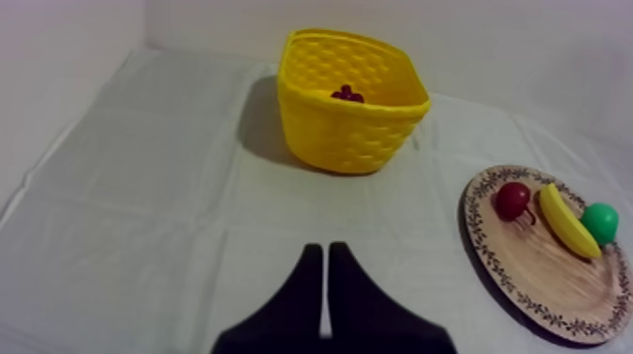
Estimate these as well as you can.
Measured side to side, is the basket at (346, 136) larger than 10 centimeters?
Yes
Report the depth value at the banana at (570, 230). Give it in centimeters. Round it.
43 centimeters from the camera.
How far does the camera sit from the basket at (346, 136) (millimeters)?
It's about 419 millimeters away.
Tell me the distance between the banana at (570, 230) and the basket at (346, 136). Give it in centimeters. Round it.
Close to 35 centimeters.
